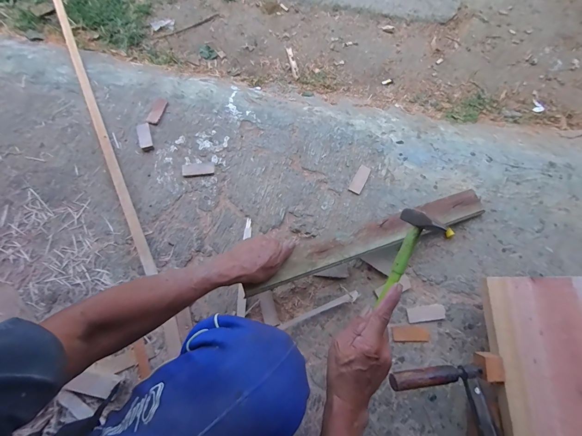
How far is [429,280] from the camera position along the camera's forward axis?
665 mm

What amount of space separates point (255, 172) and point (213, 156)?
114mm

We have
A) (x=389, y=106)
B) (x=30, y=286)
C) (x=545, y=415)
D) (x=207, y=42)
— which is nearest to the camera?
(x=545, y=415)

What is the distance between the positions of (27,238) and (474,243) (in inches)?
39.98

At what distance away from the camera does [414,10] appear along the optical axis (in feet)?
3.356

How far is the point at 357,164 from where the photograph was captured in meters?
0.737

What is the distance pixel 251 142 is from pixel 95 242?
0.431 m

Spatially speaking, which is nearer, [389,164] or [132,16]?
[389,164]

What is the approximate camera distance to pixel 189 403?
290 millimetres

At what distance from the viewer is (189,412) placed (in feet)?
0.939

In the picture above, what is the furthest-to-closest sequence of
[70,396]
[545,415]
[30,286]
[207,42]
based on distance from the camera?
1. [207,42]
2. [30,286]
3. [70,396]
4. [545,415]

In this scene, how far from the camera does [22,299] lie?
621mm

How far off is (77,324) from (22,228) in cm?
51.1

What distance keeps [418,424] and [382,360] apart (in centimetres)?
32.8

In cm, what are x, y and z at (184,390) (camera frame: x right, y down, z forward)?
(-10.8, 17.5, 30.2)

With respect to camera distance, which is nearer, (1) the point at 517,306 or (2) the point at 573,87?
(1) the point at 517,306

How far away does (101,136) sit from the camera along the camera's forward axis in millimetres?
743

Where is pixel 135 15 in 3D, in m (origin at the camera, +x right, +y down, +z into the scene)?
(-0.534, -0.697, 1.023)

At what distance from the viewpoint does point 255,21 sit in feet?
3.338

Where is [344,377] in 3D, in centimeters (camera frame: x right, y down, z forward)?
(6.8, 20.3, 37.7)

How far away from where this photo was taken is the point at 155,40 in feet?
3.272

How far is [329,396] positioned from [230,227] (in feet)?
1.379

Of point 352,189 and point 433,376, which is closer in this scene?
point 433,376
